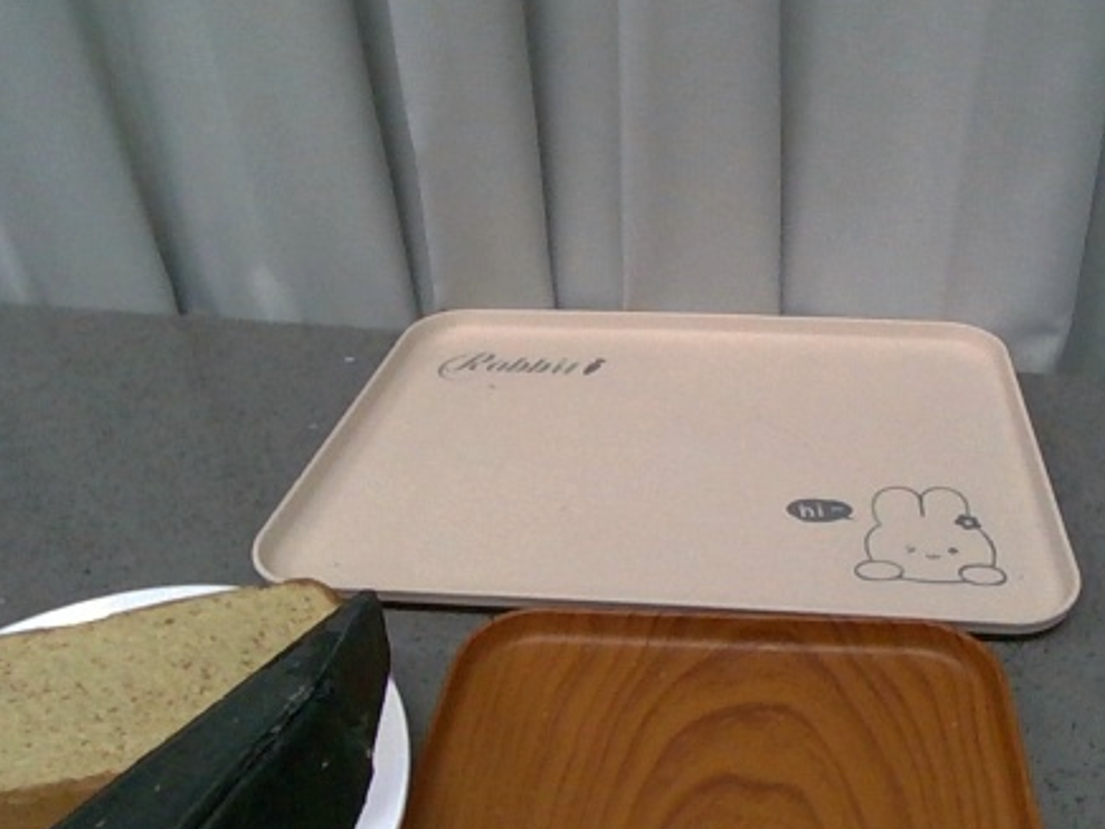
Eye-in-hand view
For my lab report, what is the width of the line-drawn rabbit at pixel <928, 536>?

The real width of the line-drawn rabbit at pixel <928, 536> is roughly 5.6 centimetres.

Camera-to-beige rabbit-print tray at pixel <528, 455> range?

Looking through the camera, the beige rabbit-print tray at pixel <528, 455> is about 55.1 centimetres away.

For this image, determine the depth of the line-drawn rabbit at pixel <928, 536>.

Along the camera's viewing axis, the line-drawn rabbit at pixel <928, 536> is 48.6 centimetres out.

